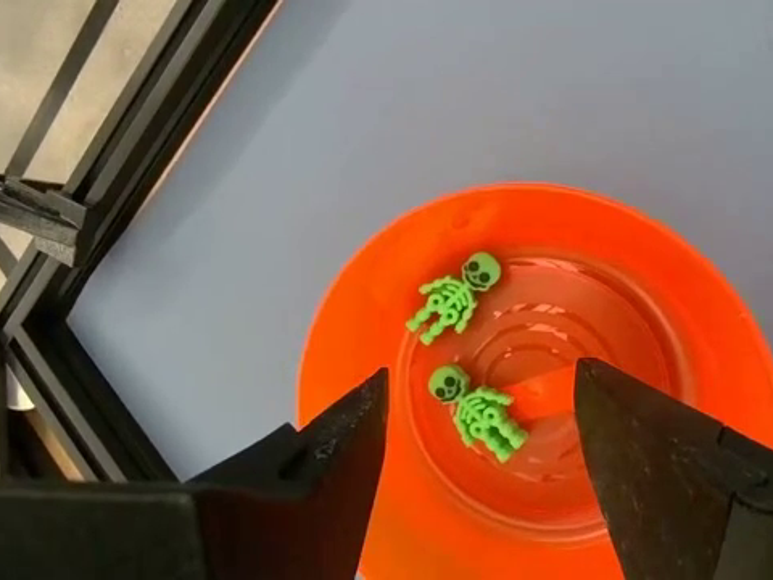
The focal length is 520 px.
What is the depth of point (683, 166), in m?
0.152
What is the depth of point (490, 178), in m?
0.172
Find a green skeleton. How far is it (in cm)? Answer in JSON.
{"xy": [483, 421], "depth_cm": 16.4}
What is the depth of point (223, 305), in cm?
21.3
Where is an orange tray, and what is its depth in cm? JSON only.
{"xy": [612, 295], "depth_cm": 15.8}
